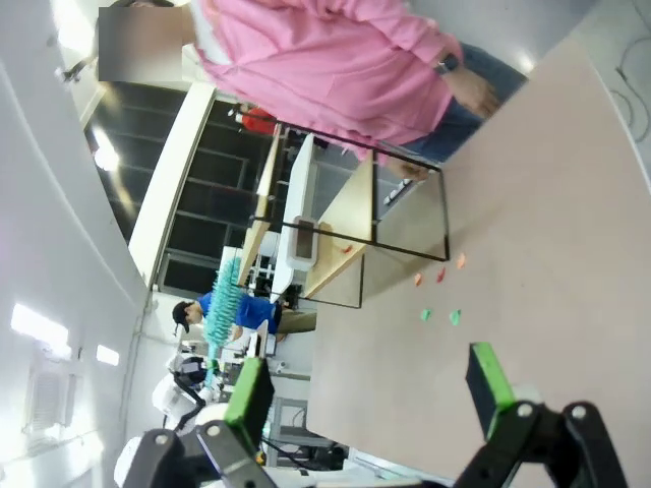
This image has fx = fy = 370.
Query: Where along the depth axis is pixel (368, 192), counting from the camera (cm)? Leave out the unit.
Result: 64
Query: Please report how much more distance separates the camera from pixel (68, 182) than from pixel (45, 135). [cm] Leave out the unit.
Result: 48
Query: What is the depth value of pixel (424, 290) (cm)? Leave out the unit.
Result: 70
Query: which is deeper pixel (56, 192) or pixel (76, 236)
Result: pixel (76, 236)
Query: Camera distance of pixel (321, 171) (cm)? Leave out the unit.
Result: 231
